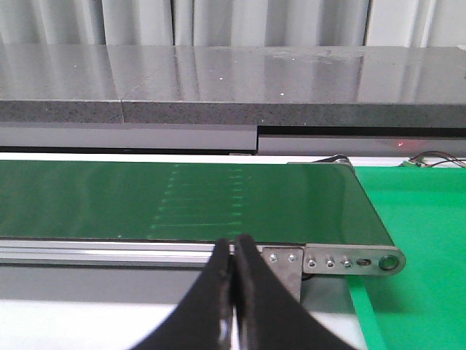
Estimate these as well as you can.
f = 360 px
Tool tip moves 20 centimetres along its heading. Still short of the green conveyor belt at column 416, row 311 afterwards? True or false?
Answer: False.
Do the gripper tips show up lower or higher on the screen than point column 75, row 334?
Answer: Higher.
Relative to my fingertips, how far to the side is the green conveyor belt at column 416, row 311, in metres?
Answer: right: 0.161
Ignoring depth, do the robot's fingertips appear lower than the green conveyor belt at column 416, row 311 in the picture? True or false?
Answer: False.
